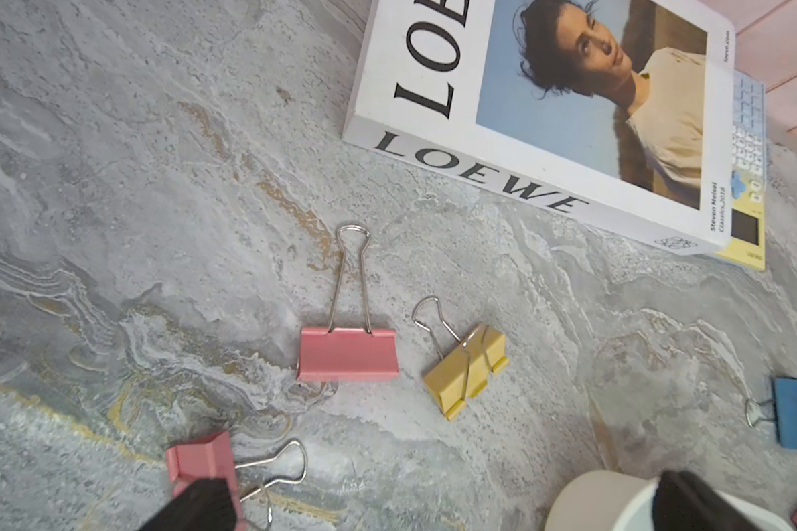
### Which is closer to the gripper's jaws: the shallow white plastic tray at pixel (x=599, y=511), or the white book at pixel (x=545, y=70)?
the shallow white plastic tray

### How far forward along the approach axis does the blue binder clip at pixel (x=791, y=402) sit relative to the gripper's fingertips (centimetres)?
about 19.6 cm

### Is the closest approach of the TCP's axis to the pink clip at pixel (x=340, y=355) within 4 cm?
nope

### if the hand moves 20 cm straight ahead, does it still fall short of the pink clip at pixel (x=340, y=355)
nope

### how far is the blue binder clip at pixel (x=791, y=402) off the gripper centerline, left or right (centimetres)?
right: 27.3 cm

